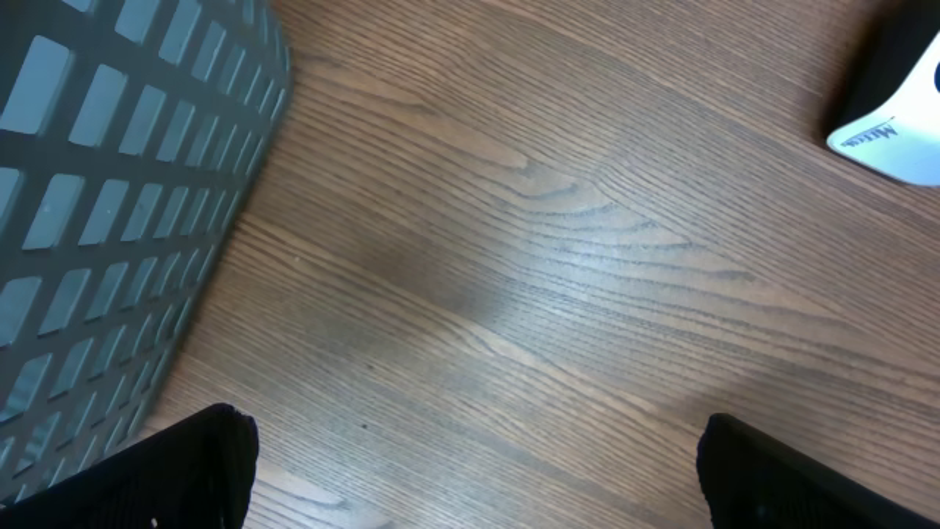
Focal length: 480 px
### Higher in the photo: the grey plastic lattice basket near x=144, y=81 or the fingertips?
The grey plastic lattice basket near x=144, y=81.

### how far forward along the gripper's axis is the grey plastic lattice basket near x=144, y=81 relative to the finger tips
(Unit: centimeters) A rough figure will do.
11 cm.

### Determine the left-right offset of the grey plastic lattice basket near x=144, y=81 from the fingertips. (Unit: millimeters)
115 mm left.

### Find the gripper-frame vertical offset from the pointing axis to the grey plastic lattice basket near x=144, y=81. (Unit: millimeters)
57 mm up.

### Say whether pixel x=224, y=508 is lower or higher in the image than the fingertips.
Lower.

